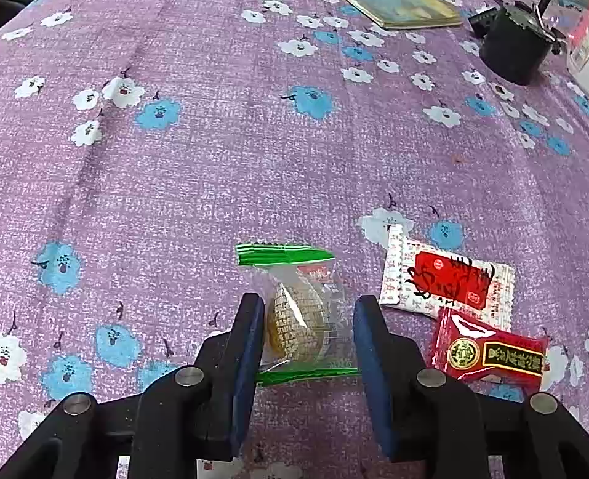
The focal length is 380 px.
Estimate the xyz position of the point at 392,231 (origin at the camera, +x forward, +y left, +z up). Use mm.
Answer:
(177, -47, 3)

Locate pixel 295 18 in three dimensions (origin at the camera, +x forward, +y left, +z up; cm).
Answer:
(26.0, 0.1, 17.1)

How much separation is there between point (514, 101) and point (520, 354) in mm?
213

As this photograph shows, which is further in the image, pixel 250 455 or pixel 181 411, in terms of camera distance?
pixel 250 455

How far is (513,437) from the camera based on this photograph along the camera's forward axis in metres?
0.064

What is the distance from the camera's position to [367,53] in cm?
25.1

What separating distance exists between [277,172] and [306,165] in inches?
0.62

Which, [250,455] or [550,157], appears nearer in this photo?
[250,455]

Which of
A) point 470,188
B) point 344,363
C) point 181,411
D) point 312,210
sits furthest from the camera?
point 470,188

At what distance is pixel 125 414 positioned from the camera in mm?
73

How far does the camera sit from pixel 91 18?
0.223 meters

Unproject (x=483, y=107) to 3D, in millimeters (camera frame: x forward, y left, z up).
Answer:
(237, -137, 93)

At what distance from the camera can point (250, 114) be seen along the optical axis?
19.8 cm

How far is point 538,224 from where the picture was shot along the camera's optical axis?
190 millimetres

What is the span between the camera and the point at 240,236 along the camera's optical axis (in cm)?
16.4

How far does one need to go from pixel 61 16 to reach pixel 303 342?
0.299 m

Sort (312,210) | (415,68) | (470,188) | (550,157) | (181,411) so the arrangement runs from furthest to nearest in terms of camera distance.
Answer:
(415,68)
(550,157)
(470,188)
(312,210)
(181,411)

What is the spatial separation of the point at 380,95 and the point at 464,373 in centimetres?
17.2

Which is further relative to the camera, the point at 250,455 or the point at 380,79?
the point at 380,79

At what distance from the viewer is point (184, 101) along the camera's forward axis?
0.195m

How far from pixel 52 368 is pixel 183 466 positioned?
0.331ft

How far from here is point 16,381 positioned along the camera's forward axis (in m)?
0.115

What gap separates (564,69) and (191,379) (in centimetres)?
44.9
